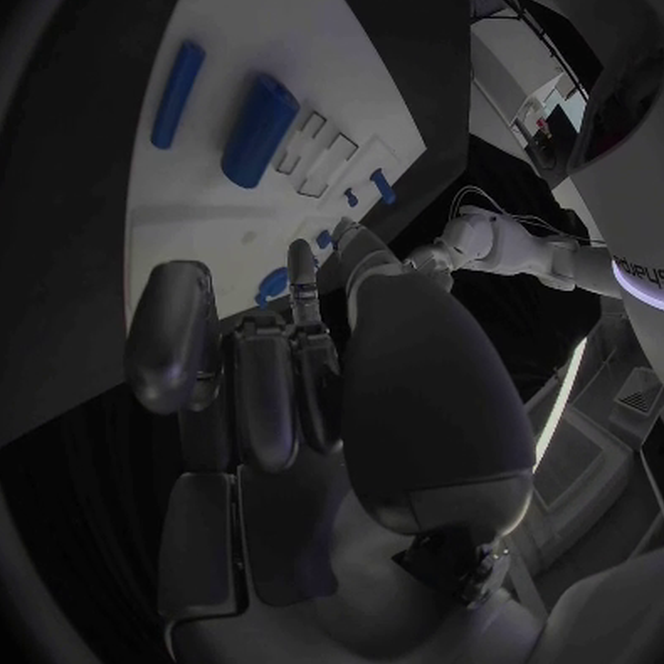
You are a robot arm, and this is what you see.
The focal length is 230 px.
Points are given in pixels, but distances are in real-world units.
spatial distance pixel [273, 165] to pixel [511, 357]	1.418m
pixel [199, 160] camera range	0.129m
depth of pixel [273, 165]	0.172m
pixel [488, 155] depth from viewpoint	1.031m
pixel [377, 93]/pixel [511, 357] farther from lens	pixel [511, 357]
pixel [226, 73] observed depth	0.090m
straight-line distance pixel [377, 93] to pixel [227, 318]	0.362m
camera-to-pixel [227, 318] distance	0.390m
